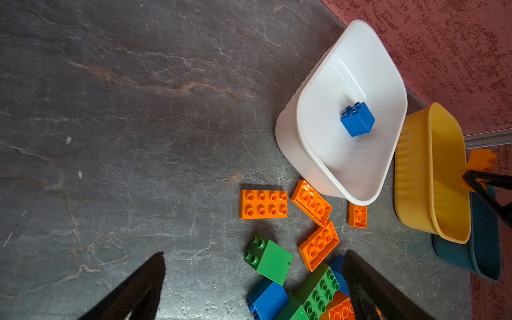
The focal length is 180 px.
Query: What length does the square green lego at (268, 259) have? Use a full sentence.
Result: At its longest, the square green lego at (268, 259) measures roughly 50mm.
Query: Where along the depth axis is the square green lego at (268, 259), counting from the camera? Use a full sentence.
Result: Relative to the camera, the square green lego at (268, 259) sits at a depth of 192mm.
